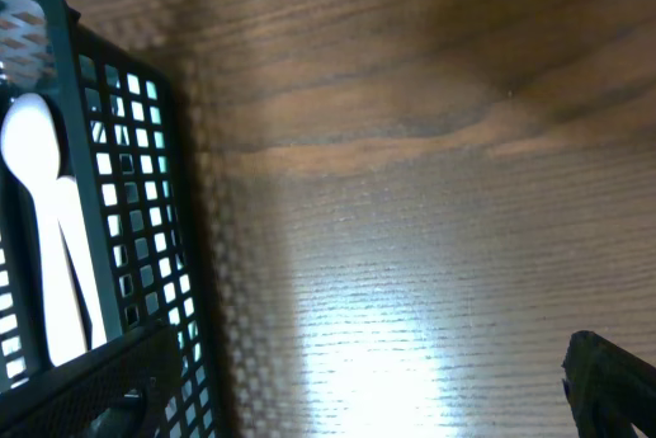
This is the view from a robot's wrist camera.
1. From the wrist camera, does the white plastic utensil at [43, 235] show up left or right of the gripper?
left
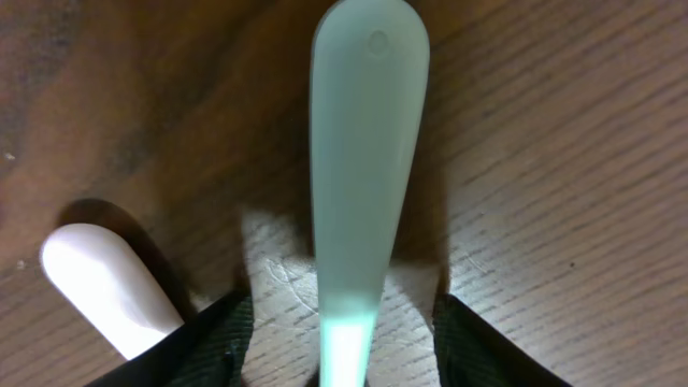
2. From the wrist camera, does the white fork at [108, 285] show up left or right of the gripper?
left
